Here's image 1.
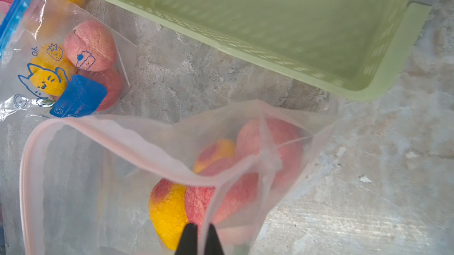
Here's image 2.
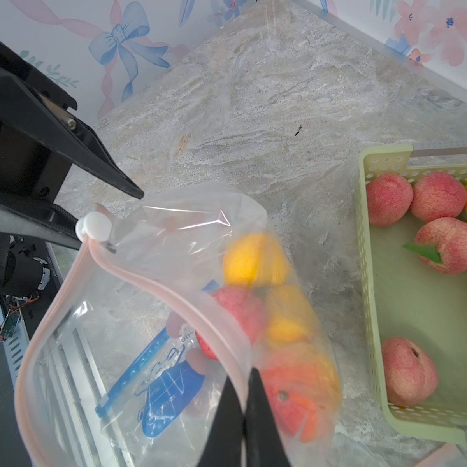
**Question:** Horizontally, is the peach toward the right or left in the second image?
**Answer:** right

